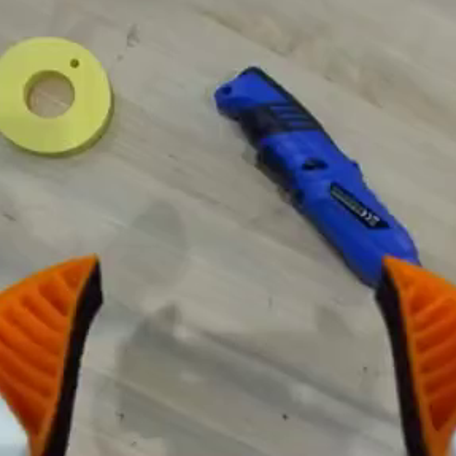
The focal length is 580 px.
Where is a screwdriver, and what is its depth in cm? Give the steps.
Location: (316, 175)
Edges: (291, 198), (343, 152)
Span in the image = sqrt((343 - 291)^2 + (198 - 152)^2) = 69 px
Actual span ≈ 5.1 cm
Distance = focal length * actual span / span in the image = 580 * 5.1 / 69 = 42.9 cm
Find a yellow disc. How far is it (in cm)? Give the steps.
Location: (51, 96)
Edges: (50, 38), (50, 153)
Span in the image = 153 - 38 = 115 px
Actual span ≈ 8.8 cm
Distance = focal length * actual span / span in the image = 580 * 8.8 / 115 = 44.4 cm
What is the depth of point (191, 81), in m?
0.461
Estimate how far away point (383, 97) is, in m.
0.480
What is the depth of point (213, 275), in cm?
44.4
